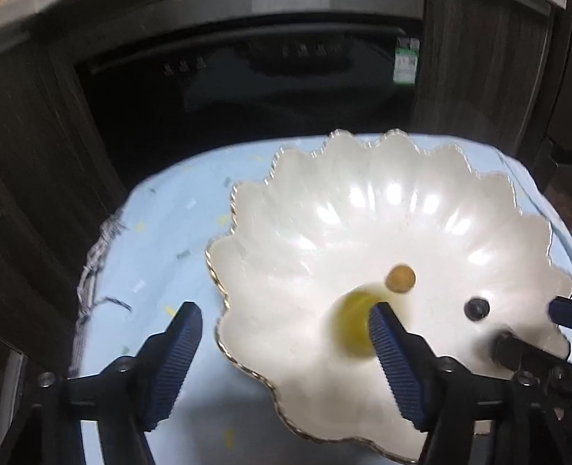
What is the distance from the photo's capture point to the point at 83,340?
204mm

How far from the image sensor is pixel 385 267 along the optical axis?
24.3 centimetres

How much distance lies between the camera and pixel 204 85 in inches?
16.28

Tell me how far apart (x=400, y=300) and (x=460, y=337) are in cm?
6.0

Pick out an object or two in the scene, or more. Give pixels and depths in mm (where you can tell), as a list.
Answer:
- white scalloped bowl (384, 212): 279 mm
- blurred yellow-green fruit (355, 326)
- blurred dark fruit (477, 309): 194 mm
- small tan fruit (401, 278): 216 mm

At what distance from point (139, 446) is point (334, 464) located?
16.0 cm

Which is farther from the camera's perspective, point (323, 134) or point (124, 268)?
point (323, 134)

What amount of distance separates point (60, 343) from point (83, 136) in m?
0.37

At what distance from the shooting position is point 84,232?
454 millimetres

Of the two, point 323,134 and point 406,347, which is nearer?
point 406,347

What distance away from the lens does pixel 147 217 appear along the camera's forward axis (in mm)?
304

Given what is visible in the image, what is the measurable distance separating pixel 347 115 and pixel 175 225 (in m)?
0.35

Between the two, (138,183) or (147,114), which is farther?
(138,183)

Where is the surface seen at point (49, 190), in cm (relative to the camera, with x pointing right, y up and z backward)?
(-38.1, 6.7, -35.6)

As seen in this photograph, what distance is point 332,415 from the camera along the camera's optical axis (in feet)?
0.46

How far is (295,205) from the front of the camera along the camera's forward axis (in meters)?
0.26

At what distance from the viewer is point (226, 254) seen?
0.20 metres

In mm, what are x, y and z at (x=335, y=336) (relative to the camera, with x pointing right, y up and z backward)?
(37, -76, -204)
